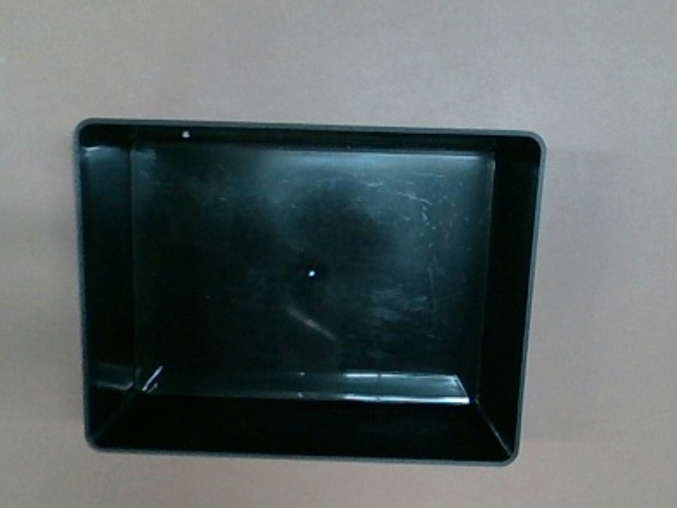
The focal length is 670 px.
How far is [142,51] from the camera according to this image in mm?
547

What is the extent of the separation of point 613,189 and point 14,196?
1.651 feet

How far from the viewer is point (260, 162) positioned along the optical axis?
558mm

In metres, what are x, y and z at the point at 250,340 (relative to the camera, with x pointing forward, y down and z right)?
(0.580, 0.076, -0.077)

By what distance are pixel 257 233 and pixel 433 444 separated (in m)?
0.22

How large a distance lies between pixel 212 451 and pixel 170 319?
0.14 m

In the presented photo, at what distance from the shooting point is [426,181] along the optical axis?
559 mm

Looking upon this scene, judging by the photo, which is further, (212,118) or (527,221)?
(212,118)

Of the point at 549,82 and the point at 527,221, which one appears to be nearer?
the point at 527,221

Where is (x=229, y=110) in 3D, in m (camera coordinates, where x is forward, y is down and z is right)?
(0.554, -0.117, -0.090)

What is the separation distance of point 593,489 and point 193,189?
1.454ft

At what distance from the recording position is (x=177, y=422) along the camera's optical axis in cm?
53.2

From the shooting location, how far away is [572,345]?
1.902 feet

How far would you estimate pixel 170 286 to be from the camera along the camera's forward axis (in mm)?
574

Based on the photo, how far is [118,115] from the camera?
557 mm

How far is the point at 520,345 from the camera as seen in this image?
1.587 ft

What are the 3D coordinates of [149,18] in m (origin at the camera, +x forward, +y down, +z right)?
(0.543, -0.189, -0.152)

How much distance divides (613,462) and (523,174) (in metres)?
0.29

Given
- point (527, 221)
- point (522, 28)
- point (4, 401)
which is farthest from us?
point (4, 401)

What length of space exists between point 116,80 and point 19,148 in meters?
0.10

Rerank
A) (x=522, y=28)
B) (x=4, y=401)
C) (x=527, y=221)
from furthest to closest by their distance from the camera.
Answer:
(x=4, y=401) > (x=522, y=28) > (x=527, y=221)

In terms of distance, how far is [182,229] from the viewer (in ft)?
1.86
